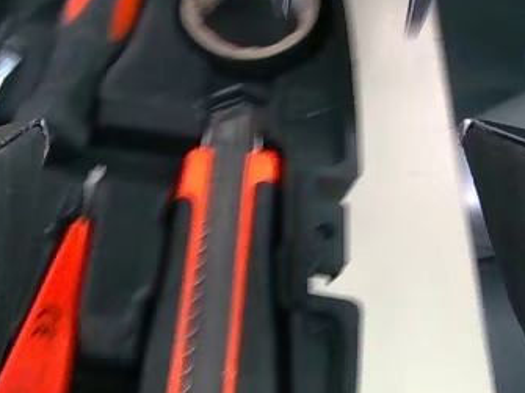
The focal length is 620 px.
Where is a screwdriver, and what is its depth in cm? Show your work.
Pixel: (101, 10)
Edge pixels: (57, 32), (113, 57)
Size in pixels = √((113 − 57)² + (57 − 32)²) = 61 px
Real size ≈ 2.2 cm
Depth = focal length × real size ÷ size in pixels = 620 × 2.2 ÷ 61 = 22.4 cm
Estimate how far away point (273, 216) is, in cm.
18.1
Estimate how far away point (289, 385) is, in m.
0.152
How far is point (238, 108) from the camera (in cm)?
20.8
